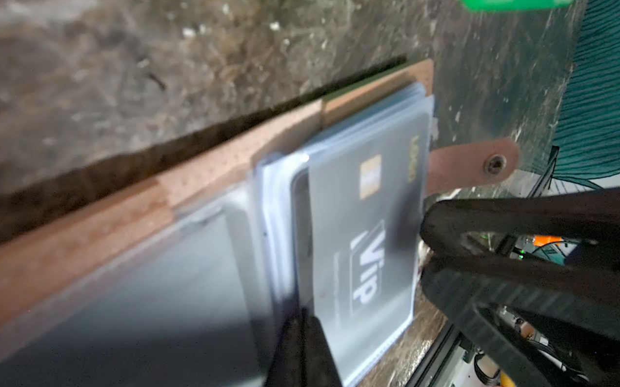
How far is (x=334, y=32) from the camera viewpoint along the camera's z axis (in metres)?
0.081

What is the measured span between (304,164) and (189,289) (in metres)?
0.034

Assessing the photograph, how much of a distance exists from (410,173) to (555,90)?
15.33 inches

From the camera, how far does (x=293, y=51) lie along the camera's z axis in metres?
0.073

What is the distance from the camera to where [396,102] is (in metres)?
0.099

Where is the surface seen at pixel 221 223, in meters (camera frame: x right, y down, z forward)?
(-0.018, 0.005, 0.066)

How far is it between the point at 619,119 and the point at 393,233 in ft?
1.899

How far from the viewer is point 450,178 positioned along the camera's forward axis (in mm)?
153

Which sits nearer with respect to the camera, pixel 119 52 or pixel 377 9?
pixel 119 52

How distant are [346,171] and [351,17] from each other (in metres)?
0.039

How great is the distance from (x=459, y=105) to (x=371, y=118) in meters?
0.095

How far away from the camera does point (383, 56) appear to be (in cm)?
10.0

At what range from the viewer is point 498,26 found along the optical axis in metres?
0.175

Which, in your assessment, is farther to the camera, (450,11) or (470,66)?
(470,66)

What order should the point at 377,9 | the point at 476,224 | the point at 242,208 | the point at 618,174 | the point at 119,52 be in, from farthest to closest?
the point at 618,174
the point at 476,224
the point at 377,9
the point at 242,208
the point at 119,52

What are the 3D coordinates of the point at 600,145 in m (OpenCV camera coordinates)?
(0.446, -0.073, 0.517)

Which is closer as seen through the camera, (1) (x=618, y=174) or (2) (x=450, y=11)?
(2) (x=450, y=11)

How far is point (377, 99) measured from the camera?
0.097m

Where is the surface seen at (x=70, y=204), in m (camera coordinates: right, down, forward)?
(-0.037, 0.001, 0.050)

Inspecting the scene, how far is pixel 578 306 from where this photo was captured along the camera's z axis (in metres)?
0.088

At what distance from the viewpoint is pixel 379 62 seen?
0.100 meters

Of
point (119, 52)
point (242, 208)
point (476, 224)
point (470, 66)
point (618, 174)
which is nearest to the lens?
point (119, 52)
